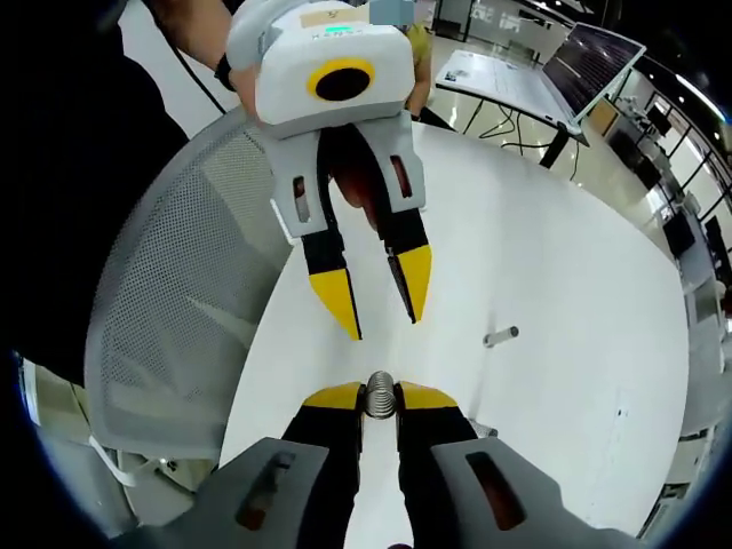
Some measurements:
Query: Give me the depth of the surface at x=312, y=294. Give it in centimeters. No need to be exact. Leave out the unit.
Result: 28
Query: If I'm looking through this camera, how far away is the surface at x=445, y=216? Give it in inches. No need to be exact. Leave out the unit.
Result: 13
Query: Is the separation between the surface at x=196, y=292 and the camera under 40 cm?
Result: Yes
